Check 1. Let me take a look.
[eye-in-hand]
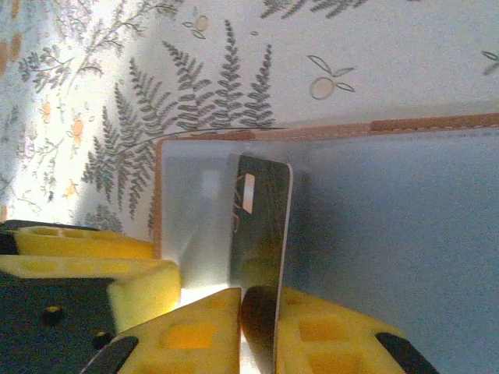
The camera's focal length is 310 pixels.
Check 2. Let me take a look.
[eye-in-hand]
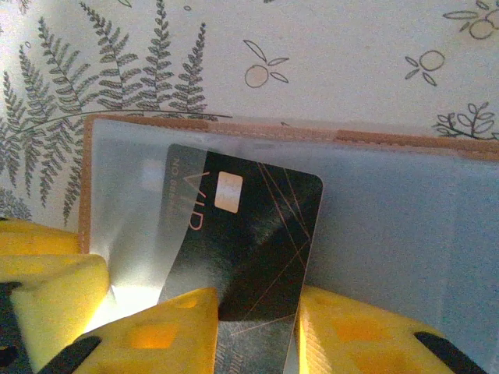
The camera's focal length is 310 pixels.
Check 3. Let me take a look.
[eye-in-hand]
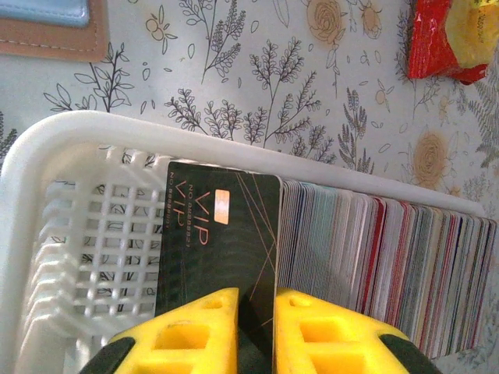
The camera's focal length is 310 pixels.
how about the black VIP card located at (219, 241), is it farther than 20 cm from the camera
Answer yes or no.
No.

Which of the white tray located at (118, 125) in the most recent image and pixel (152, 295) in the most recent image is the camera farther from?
Pixel (152, 295) in the most recent image.

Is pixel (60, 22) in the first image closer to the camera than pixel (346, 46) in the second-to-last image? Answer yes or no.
No.

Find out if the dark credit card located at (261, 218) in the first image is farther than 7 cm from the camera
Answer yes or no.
Yes.

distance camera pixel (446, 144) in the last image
25.1 cm.

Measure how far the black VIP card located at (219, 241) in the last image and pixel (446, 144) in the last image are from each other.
23.8 cm.

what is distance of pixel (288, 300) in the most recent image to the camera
8.1 cm.

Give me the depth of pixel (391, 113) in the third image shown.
21.1 cm.

